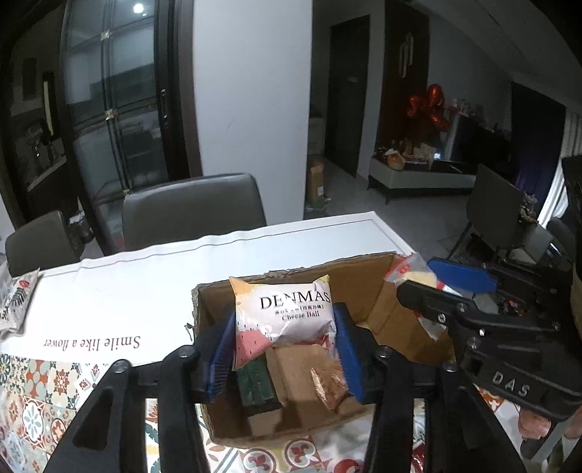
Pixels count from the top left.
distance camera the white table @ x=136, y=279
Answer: 39.4 centimeters
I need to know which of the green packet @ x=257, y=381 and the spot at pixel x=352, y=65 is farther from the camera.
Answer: The spot at pixel x=352, y=65
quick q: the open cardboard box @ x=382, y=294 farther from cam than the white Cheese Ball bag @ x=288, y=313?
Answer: Yep
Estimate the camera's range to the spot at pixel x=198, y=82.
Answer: 86.1 centimeters
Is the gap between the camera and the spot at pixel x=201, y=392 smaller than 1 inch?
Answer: Nope
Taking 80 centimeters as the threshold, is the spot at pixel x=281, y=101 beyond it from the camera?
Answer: Yep
